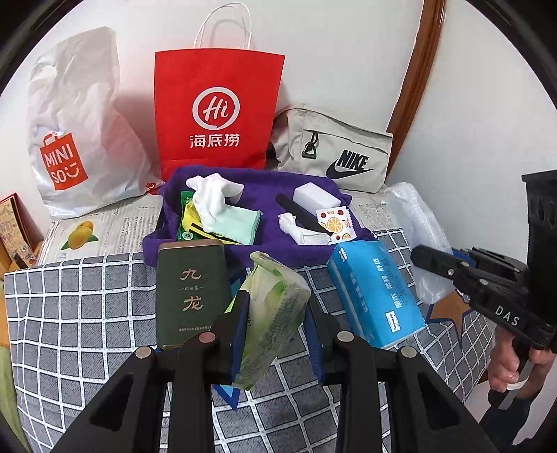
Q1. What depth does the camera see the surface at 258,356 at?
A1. Close to 103 mm.

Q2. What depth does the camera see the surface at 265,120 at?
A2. Close to 368 mm.

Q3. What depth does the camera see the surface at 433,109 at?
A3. Close to 453 mm.

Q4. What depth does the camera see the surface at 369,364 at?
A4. Close to 60 mm.

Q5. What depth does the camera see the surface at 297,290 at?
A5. Close to 97 mm.

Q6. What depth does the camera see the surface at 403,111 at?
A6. Close to 535 mm.

